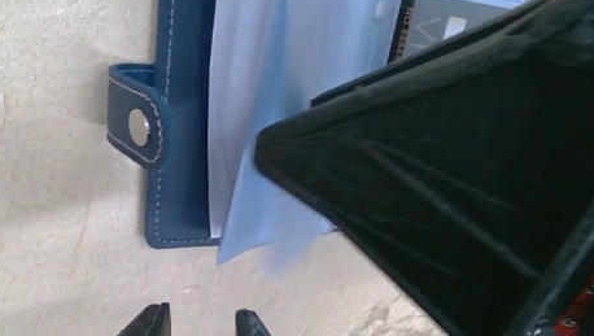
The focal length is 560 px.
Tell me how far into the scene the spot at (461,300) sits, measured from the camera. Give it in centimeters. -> Maybe 12.1 centimeters.
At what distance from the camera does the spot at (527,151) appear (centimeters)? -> Roughly 10.7 centimeters.
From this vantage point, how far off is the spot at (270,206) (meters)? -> I'd estimate 0.203 meters.
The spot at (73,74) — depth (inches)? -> Around 6.5 inches.
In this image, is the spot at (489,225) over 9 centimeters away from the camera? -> Yes
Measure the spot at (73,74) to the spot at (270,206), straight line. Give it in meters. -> Just about 0.081 meters.
